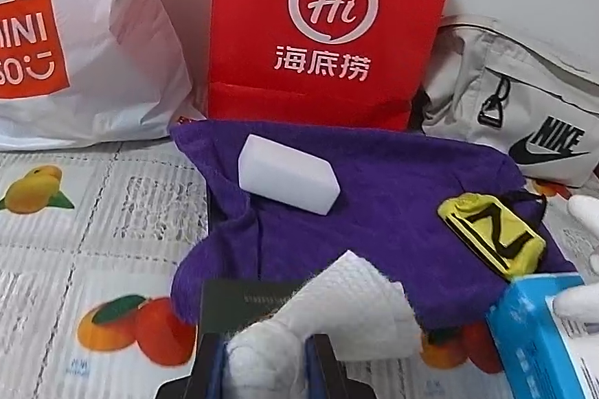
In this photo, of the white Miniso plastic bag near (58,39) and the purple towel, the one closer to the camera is the white Miniso plastic bag.
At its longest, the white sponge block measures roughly 3.5 in.
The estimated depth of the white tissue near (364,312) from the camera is 5.5 in.
